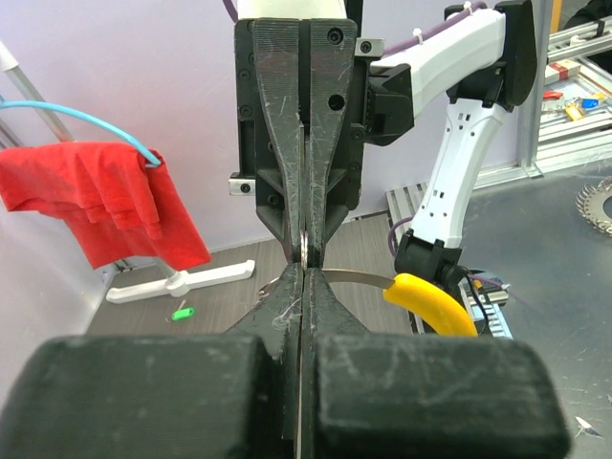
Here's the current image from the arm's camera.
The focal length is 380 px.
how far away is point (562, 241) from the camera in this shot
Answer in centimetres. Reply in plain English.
Around 62.3 centimeters.
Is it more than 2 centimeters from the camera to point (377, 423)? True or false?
true
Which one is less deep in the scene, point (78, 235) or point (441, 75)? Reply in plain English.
Point (441, 75) is closest.
